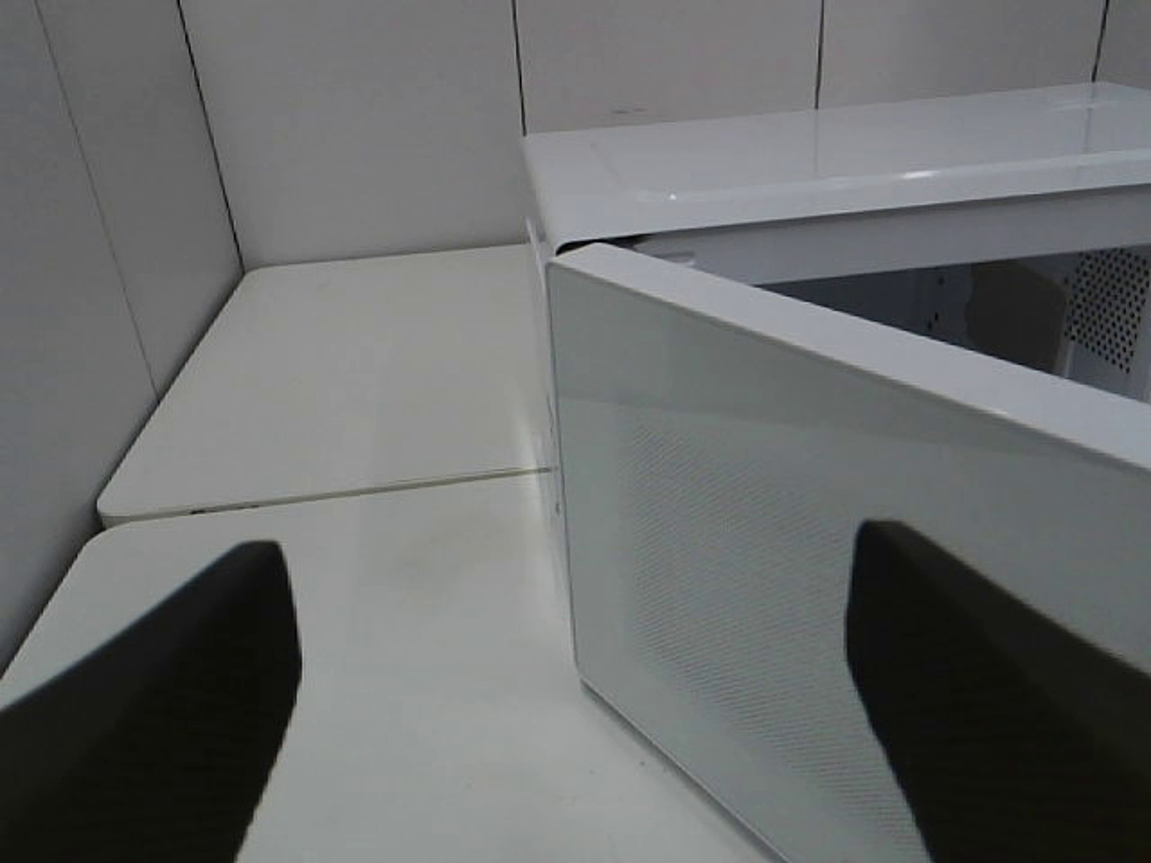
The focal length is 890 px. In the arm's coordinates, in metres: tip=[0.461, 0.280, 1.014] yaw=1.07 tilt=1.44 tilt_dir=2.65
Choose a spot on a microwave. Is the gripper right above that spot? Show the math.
Microwave: pixel (849, 382)
Going straight down, the gripper lands: below the picture
Error right in the picture ≈ 0.086 m
Error up in the picture ≈ 0.154 m
Picture right, in the arm's axes = (cos(yaw), sin(yaw)) = (cos(1.07), sin(1.07)) = (0.480, 0.877)
Picture up, in the arm's axes = (-sin(yaw), cos(yaw)) = (-0.877, 0.480)
Move = error right × picture right + error up × picture up = 0.086 × (0.480, 0.877) + 0.154 × (-0.877, 0.480) = (-0.094, 0.149) m
Goal = tip + move = (0.461, 0.280) + (-0.094, 0.149) = (0.367, 0.429) m
Distance to move = √((-0.094)² + 0.149²) = 0.176 m
Lined up (within 0.02 m)? 0.176 ≥ 0.02, so no
